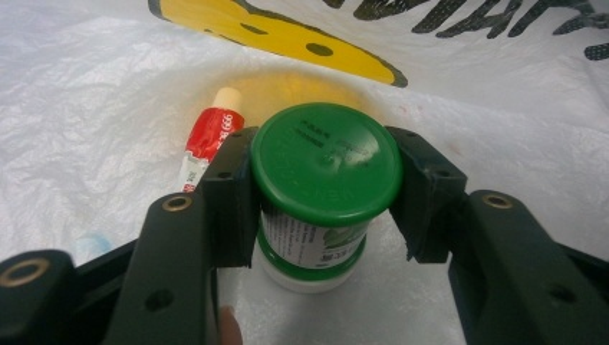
Input: how far away is the red tube at 206,144 from pixel 356,232
Output: 7.7 cm
Input: Need to know if the red tube at 206,144 is further from the camera than pixel 536,173. True or false?
Output: false
Input: From the viewpoint of this shot, is pixel 306,265 under 18 cm away? True or false?
Output: true
Input: Give me the direct distance from pixel 536,173 to pixel 82,99.
Output: 23.3 cm
